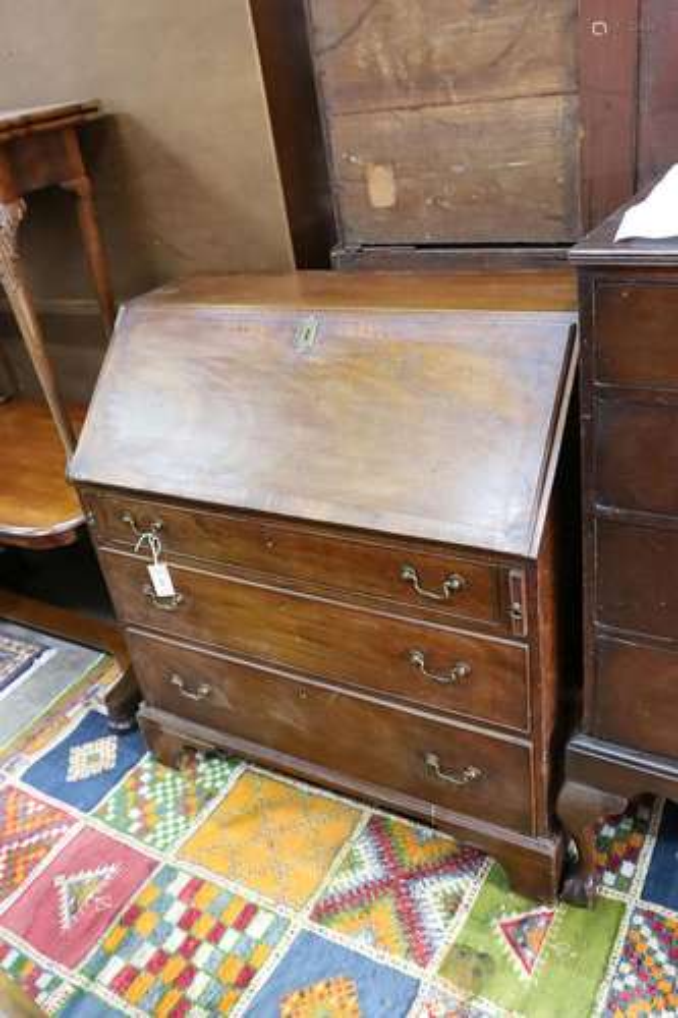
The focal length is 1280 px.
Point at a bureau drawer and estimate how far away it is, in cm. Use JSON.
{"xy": [334, 642], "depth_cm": 232.9}
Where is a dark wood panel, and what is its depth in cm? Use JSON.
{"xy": [336, 412], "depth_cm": 220.4}
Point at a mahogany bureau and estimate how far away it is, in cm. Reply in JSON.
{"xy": [347, 536], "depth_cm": 216.4}
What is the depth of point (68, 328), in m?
3.169
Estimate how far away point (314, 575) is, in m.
2.261
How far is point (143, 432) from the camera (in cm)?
240.6
